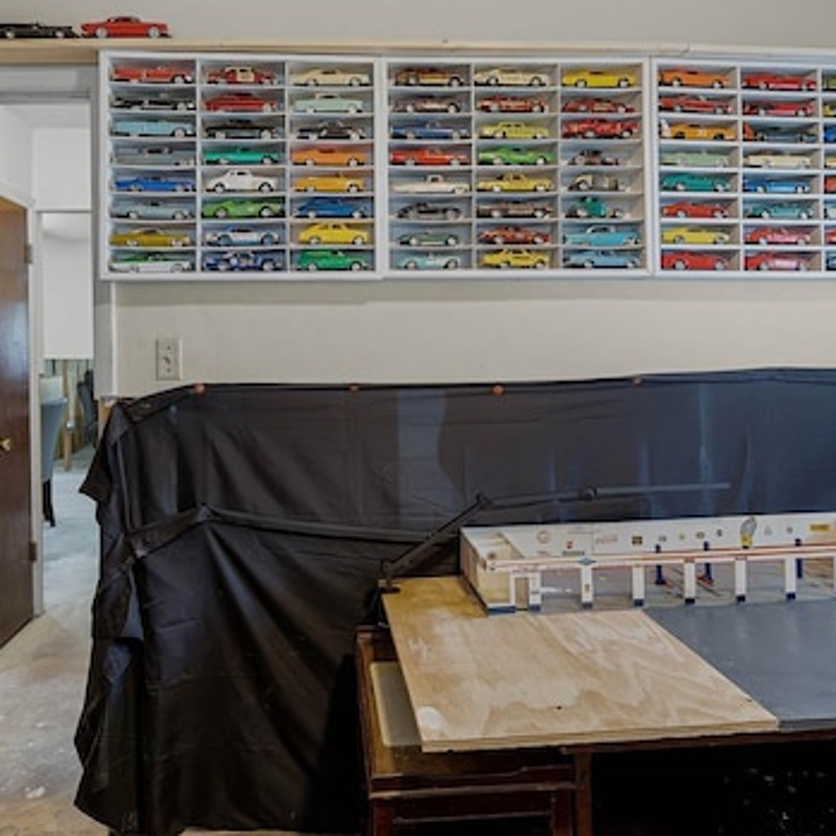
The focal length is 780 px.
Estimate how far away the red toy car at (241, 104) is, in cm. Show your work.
Opposite edges: (205, 103), (278, 104)
Actual size ~ 20.6 cm
Apparent size = sqrt((278 - 205)**2 + (104 - 103)**2) = 73 px
Distance from the camera = focal length * actual size / apparent size = 780 * 20.6 / 73 = 220.1 cm
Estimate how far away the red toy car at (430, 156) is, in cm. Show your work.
Opposite edges: (389, 155), (470, 157)
Actual size ~ 22.7 cm
Apparent size = sqrt((470 - 389)**2 + (157 - 155)**2) = 81 px
Distance from the camera = focal length * actual size / apparent size = 780 * 22.7 / 81 = 218.6 cm
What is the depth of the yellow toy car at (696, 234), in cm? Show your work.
Opposite edges: (661, 236), (730, 236)
Actual size ~ 19.8 cm
Apparent size = 730 - 661 = 69 px
Distance from the camera = focal length * actual size / apparent size = 780 * 19.8 / 69 = 223.8 cm
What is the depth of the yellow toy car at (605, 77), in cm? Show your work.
Opposite edges: (561, 78), (640, 78)
Actual size ~ 22.6 cm
Apparent size = 640 - 561 = 79 px
Distance from the camera = focal length * actual size / apparent size = 780 * 22.6 / 79 = 223.1 cm
